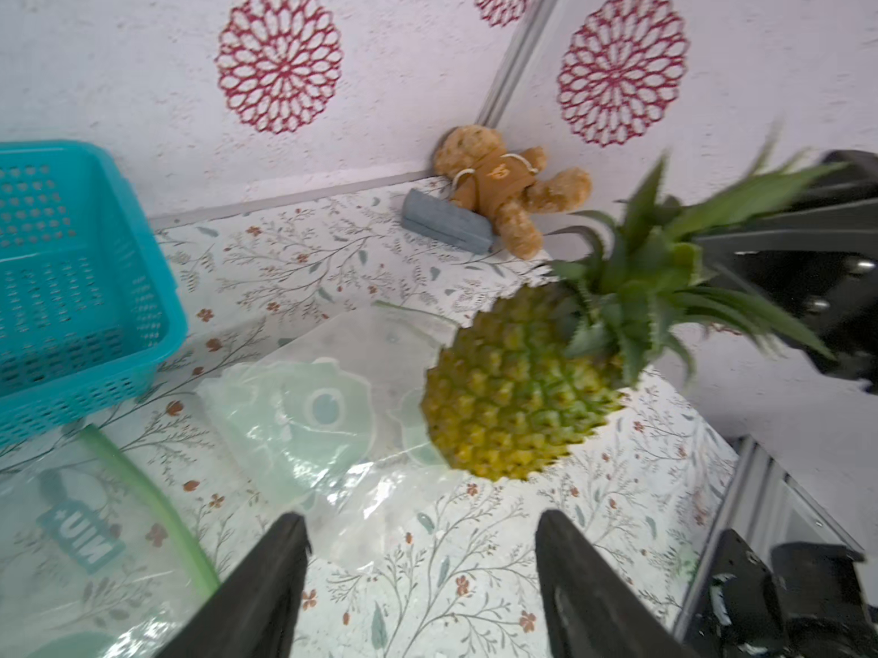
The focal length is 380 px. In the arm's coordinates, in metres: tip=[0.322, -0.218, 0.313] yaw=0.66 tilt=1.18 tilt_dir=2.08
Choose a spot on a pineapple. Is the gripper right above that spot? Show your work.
Pineapple: pixel (530, 373)
Where the gripper would land: (310, 615)
Gap right in the image ≈ 0.093 m
Gap up in the image ≈ 0.103 m
Image right, in the arm's axes = (cos(yaw), sin(yaw)) = (cos(0.66), sin(0.66)) = (0.790, 0.613)
Image up, in the arm's axes = (-sin(yaw), cos(yaw)) = (-0.613, 0.790)
Move = gap right * image right + gap up * image up = 0.093 * (0.790, 0.613) + 0.103 * (-0.613, 0.790) = (0.010, 0.138) m
New position = tip + move = (0.322, -0.218) + (0.010, 0.138) = (0.332, -0.080) m
Length of the move = sqrt(0.010^2 + 0.138^2) = 0.138 m
Lined up (within 0.02 m)? 0.138 >= 0.02, so no
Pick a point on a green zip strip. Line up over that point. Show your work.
Green zip strip: pixel (198, 567)
Where the gripper would land: (310, 615)
Gap right in the image ≈ -0.095 m
Gap up in the image ≈ 0.028 m
Image right, in the arm's axes = (cos(yaw), sin(yaw)) = (cos(0.66), sin(0.66)) = (0.790, 0.613)
Image up, in the arm's axes = (-sin(yaw), cos(yaw)) = (-0.613, 0.790)
Move = gap right * image right + gap up * image up = -0.095 * (0.790, 0.613) + 0.028 * (-0.613, 0.790) = (-0.092, -0.036) m
New position = tip + move = (0.322, -0.218) + (-0.092, -0.036) = (0.230, -0.254) m
Length of the move = sqrt((-0.092)^2 + (-0.036)^2) = 0.099 m
Lined up to begin with (within 0.02 m)? 0.099 >= 0.02, so no
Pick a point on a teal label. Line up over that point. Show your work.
Teal label: pixel (74, 524)
Where the gripper would land: (310, 615)
Gap right in the image ≈ -0.192 m
Gap up in the image ≈ 0.051 m
Image right, in the arm's axes = (cos(yaw), sin(yaw)) = (cos(0.66), sin(0.66)) = (0.790, 0.613)
Image up, in the arm's axes = (-sin(yaw), cos(yaw)) = (-0.613, 0.790)
Move = gap right * image right + gap up * image up = -0.192 * (0.790, 0.613) + 0.051 * (-0.613, 0.790) = (-0.183, -0.077) m
New position = tip + move = (0.322, -0.218) + (-0.183, -0.077) = (0.139, -0.295) m
Length of the move = sqrt((-0.183)^2 + (-0.077)^2) = 0.199 m
Lined up to begin with (within 0.02 m)? 0.199 >= 0.02, so no
